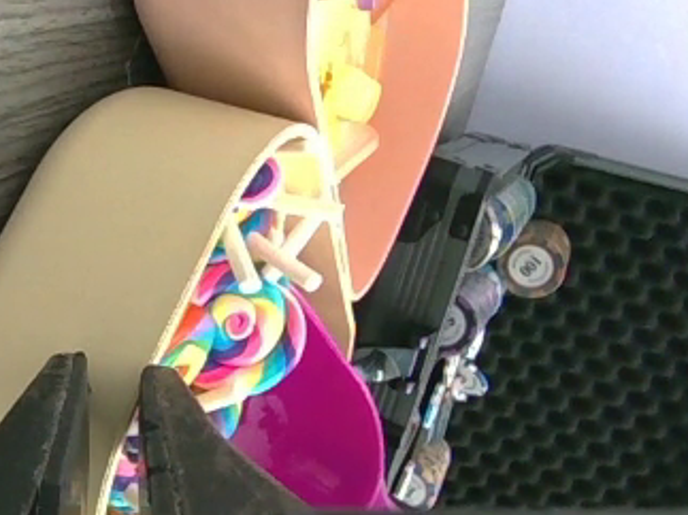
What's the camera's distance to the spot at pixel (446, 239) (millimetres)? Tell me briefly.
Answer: The spot at pixel (446, 239) sits about 514 millimetres away.
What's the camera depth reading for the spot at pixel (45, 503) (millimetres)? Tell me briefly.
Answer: It's roughly 82 millimetres from the lens.
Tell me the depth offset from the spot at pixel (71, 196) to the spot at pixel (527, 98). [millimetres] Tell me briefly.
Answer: It's 592 millimetres farther away.
